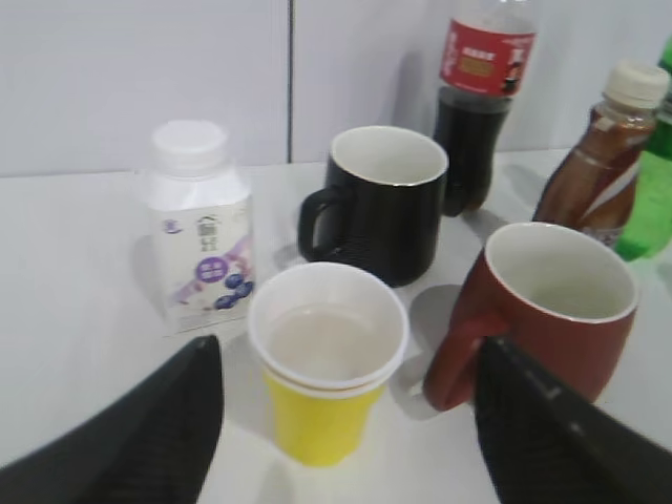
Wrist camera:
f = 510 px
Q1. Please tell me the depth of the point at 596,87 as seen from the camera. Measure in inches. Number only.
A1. 21.2

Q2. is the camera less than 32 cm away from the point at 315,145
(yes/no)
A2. no

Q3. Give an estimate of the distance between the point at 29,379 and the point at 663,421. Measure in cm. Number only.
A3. 35.9

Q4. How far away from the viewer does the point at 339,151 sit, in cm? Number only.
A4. 36.0

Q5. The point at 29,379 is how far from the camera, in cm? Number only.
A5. 29.0

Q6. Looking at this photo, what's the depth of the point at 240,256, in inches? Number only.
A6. 12.1

